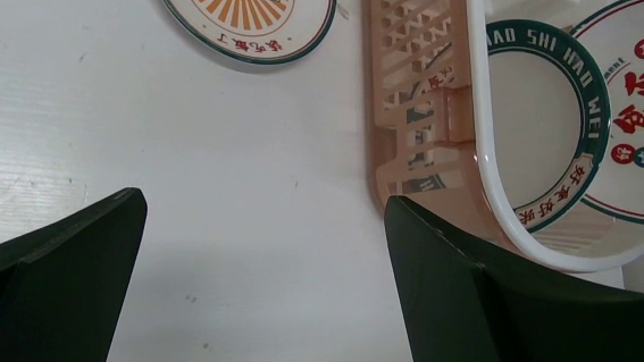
The fingertips would draw even with the red-character plate at [628, 90] after a forward move of 7.1 inches.
To reach the green-lettered plate at [545, 118], the hand has to go right.
The rack at [473, 44] lies ahead of the gripper tips, along the gripper axis, by 7.7 inches.
